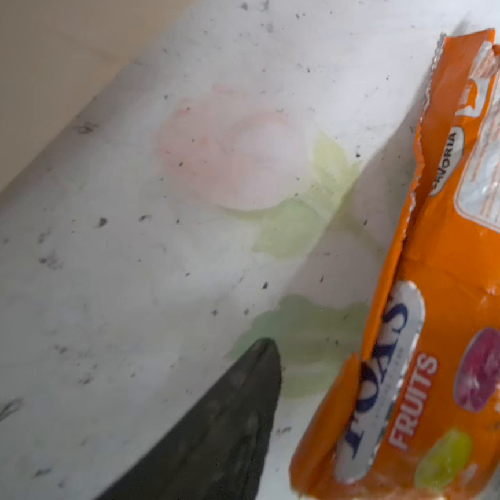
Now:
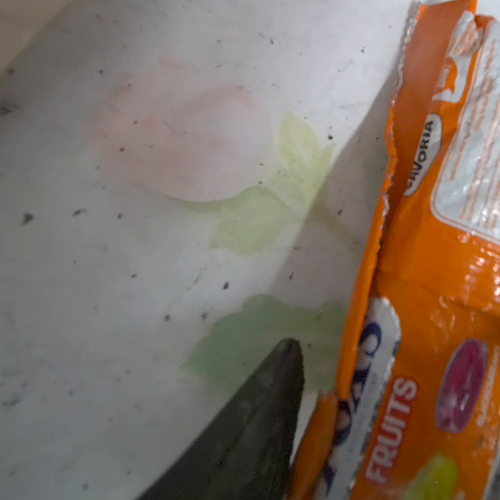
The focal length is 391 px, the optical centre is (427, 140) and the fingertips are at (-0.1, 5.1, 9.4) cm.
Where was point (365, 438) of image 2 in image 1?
[390, 406]
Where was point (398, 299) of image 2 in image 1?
[423, 283]
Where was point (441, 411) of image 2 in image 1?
[459, 389]
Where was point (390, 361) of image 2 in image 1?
[414, 338]
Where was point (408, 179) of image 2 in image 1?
[433, 181]
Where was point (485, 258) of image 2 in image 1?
out of view
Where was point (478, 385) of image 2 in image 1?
[497, 372]
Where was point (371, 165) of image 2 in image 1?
[394, 181]
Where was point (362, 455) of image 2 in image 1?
[386, 421]
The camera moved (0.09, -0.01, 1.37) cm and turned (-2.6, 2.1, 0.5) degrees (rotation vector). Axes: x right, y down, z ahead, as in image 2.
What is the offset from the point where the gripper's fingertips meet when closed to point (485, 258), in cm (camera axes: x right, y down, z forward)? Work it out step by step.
Same point in image 1: out of view, so can't triangulate
Estimated depth: about 8.8 cm
Right of the camera: about 1.3 cm
Down from the camera: about 2.5 cm
Offset = (right, down, depth) - fingertips = (1.3, 2.5, 8.8) - (-0.1, 5.1, 9.4) = (1.4, -2.6, -0.6) cm
Would closing now pinch that exact spot? no
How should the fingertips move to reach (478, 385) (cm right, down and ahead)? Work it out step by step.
Same point in image 1: (497, 372)
Lens distortion: small
With the camera's turn undone = (497, 372) rotated by (2.6, -2.1, -0.5) degrees = (483, 347)
Disparity in y = 347 - 385 = -38 px
Pixels from centre = 347 - 140 = 207 px
Depth = (focal length * move down - pixels from centre * move ahead) / disparity = (391 * (-0.01) - 207 * 1.37) / (-38) = (-3.91 - 283.59) / (-38) = -287.5 / (-38) = 7.6 cm
Right of the camera: about 1.0 cm
Down from the camera: about 4.5 cm
Offset = (right, down, depth) - fingertips = (1.0, 4.5, 7.6) - (-0.1, 5.1, 9.4) = (1.1, -0.6, -1.8) cm
Would closing now pinch that exact spot? maybe
